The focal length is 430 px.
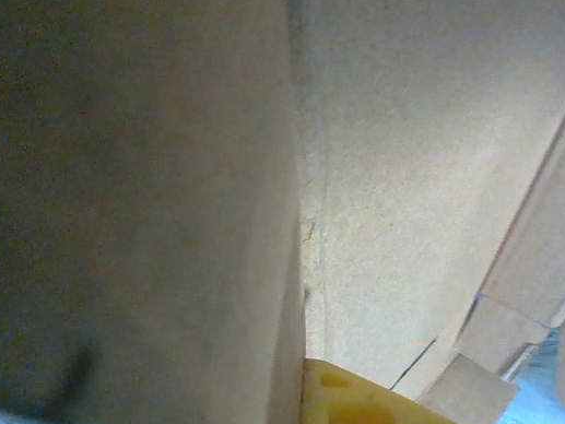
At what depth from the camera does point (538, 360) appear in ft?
0.93

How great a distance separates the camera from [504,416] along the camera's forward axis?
1.108 ft

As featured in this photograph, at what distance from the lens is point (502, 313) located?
285 millimetres

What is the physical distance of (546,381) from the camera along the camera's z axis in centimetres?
28.5

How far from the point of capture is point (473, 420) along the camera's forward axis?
330 mm

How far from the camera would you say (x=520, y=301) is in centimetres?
27.1
